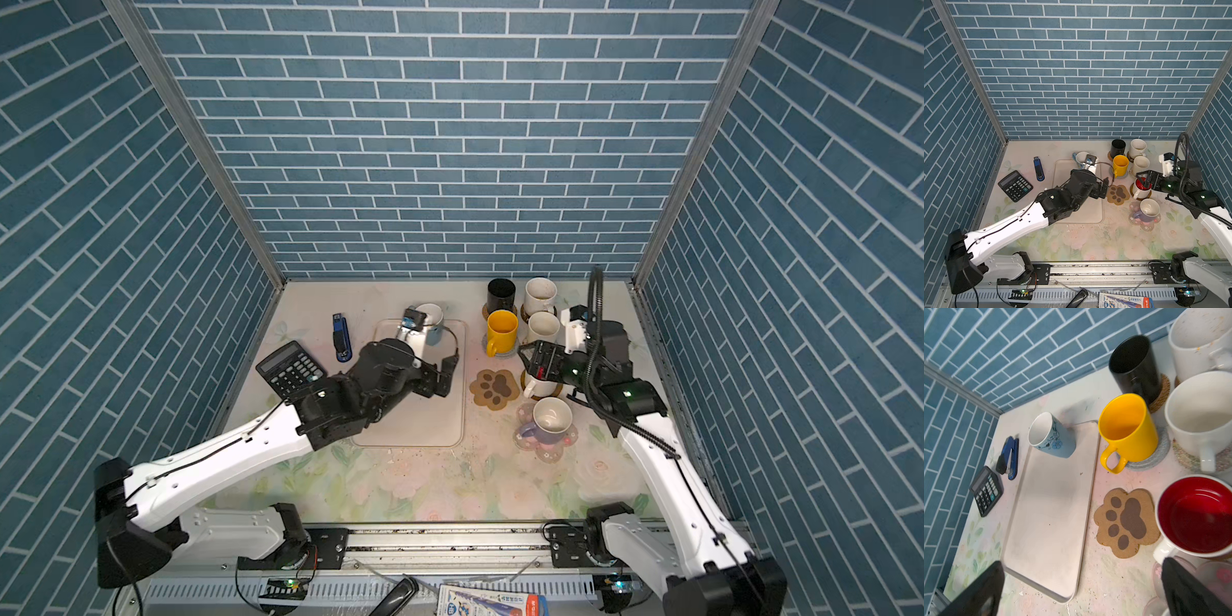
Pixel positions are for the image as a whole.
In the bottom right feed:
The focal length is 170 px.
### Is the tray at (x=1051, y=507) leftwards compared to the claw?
Yes.

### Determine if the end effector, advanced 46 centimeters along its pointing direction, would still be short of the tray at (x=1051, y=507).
No.

